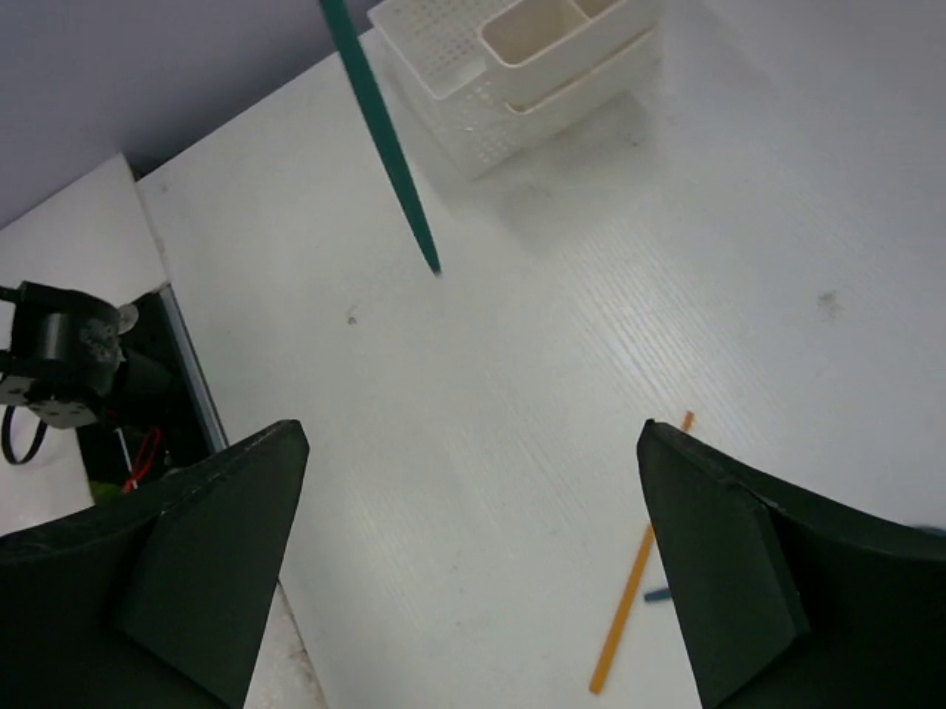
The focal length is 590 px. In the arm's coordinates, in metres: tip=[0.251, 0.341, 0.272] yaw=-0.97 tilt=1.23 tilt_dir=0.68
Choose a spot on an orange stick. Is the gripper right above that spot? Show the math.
Orange stick: at (609, 650)
Spot straight below the gripper: (560, 521)
Offset right in the image ~ 0.026 m
Offset up in the image ~ -0.079 m
Image right, in the arm's axes = (cos(yaw), sin(yaw)) = (cos(-0.97), sin(-0.97)) = (0.565, -0.825)
Image up, in the arm's axes = (-sin(yaw), cos(yaw)) = (0.825, 0.565)
Move = offset right * image right + offset up * image up = 0.026 * (0.565, -0.825) + (-0.079) * (0.825, 0.565) = (-0.050, -0.066) m
New position = tip + move = (0.251, 0.341) + (-0.050, -0.066) = (0.201, 0.275) m
Length of the move = sqrt((-0.050)**2 + (-0.066)**2) = 0.083 m
Lined up (within 0.02 m)? 0.083 >= 0.02, so no
